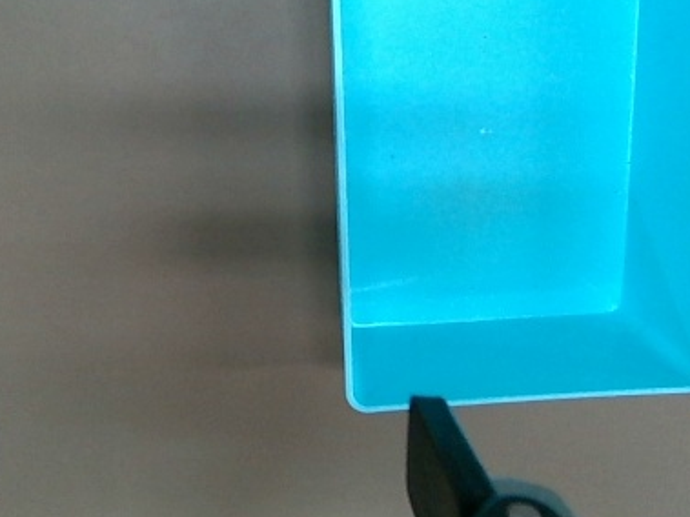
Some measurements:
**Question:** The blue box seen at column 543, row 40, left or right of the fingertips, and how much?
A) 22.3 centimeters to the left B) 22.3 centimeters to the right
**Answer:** B)

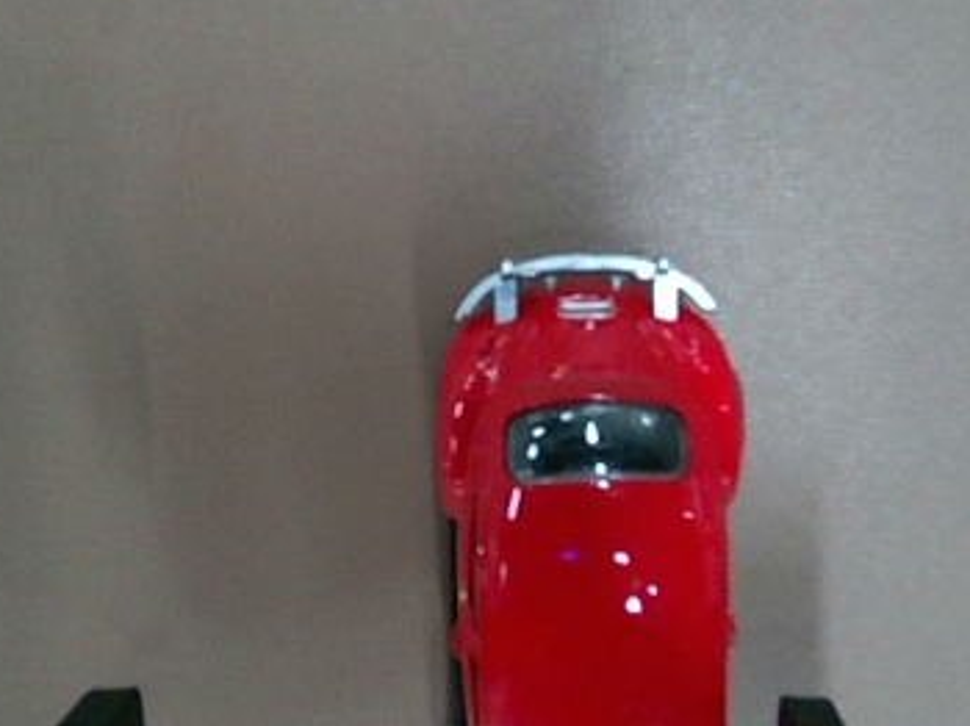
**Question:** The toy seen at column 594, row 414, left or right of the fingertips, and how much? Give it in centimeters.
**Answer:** 1.8 centimeters to the right.

